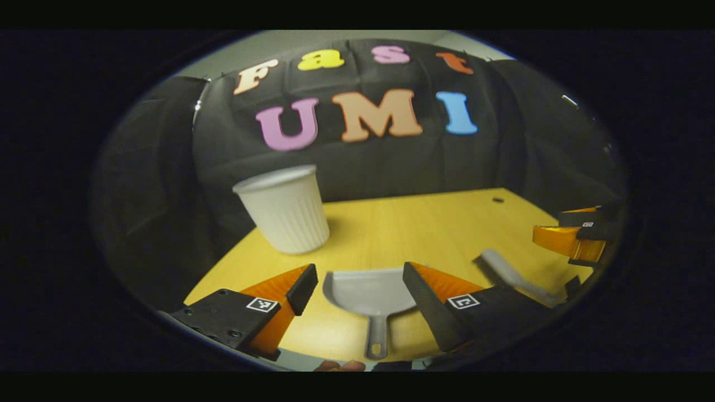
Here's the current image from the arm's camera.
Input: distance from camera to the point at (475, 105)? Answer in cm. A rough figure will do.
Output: 42 cm
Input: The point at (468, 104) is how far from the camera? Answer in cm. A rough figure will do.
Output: 43 cm
